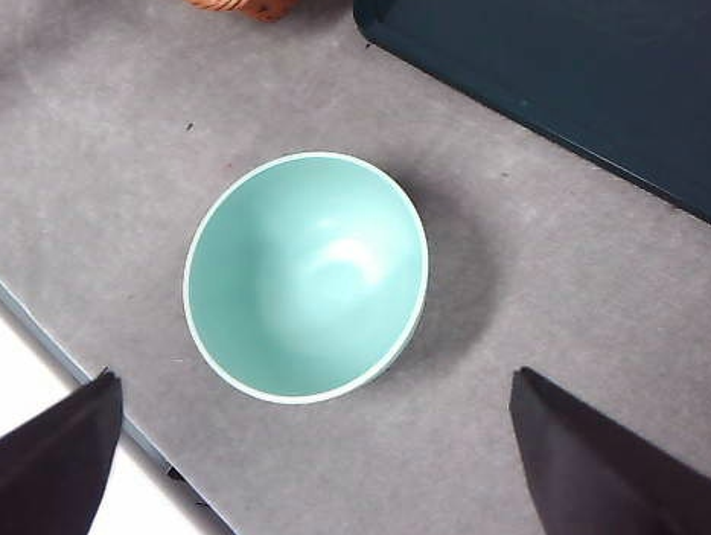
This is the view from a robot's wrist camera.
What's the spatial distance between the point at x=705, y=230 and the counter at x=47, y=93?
0.414 meters

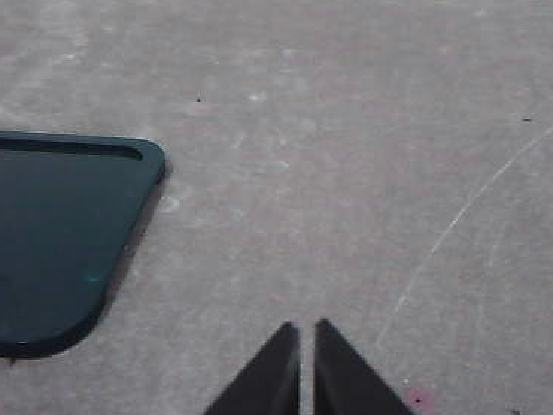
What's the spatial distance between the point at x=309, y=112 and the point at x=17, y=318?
0.238 meters

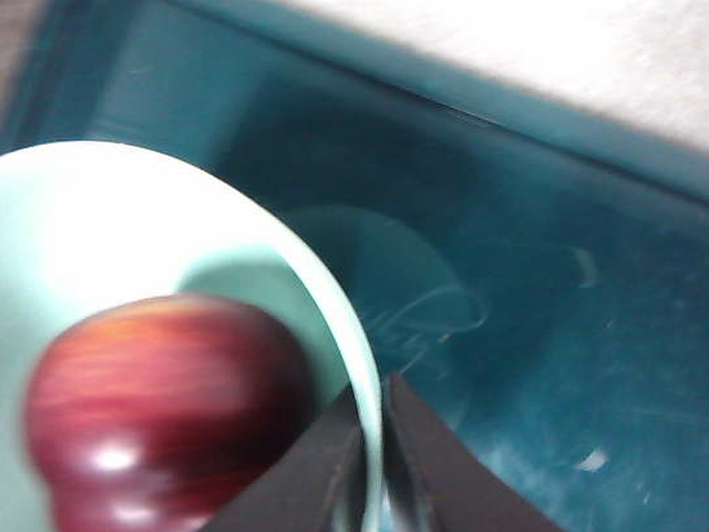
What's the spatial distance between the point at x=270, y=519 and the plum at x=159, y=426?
0.041 meters

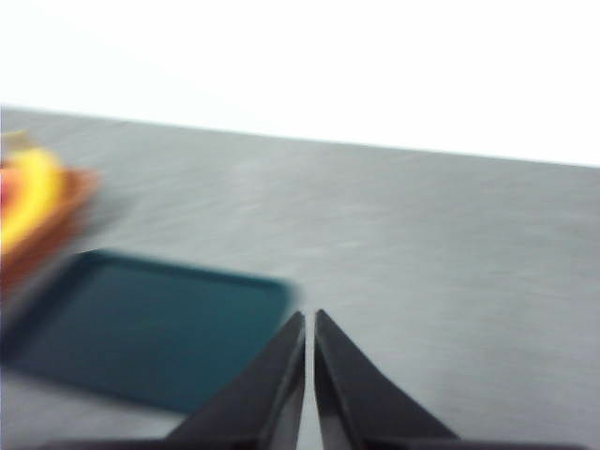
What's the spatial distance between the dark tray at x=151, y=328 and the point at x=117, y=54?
0.543 meters

